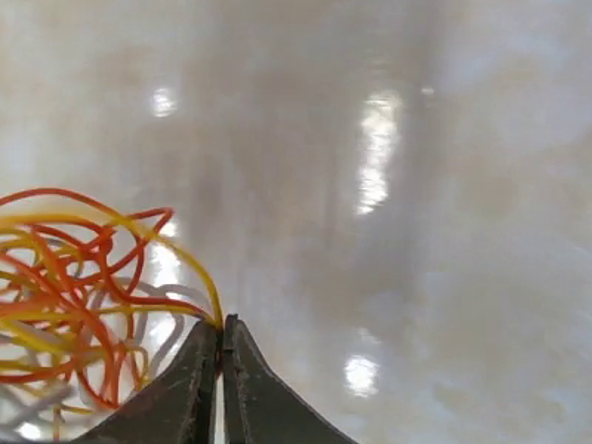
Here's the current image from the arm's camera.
The image puts the point at (73, 163) at a depth of 209 millimetres.
The image puts the point at (209, 267) at a depth of 199 millimetres.
The point at (209, 267) lies at a distance from the point at (455, 22) of about 106 millimetres.
From the lens, the point at (280, 219) is about 189 millimetres away.
The point at (573, 216) sits 164 millimetres from the camera.
